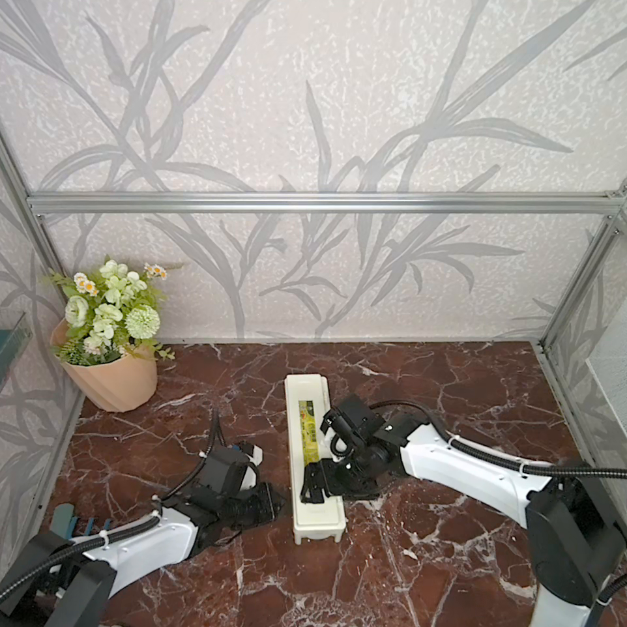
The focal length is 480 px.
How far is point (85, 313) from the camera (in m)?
0.905
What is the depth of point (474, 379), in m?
1.168
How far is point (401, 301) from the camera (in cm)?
119.2
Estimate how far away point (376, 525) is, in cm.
91.9
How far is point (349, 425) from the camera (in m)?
0.723
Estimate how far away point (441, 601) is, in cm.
83.4
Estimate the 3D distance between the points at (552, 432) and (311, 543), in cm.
59.6
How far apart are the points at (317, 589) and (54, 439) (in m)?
0.693
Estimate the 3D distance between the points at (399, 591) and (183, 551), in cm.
42.1
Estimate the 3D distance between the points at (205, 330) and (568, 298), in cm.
89.5
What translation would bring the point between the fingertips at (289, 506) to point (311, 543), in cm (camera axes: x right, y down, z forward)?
4.1, 7.4, 1.6
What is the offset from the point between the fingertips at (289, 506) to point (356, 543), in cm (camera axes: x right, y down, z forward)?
12.7, 7.3, 1.3
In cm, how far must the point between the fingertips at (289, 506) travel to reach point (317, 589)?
15.1
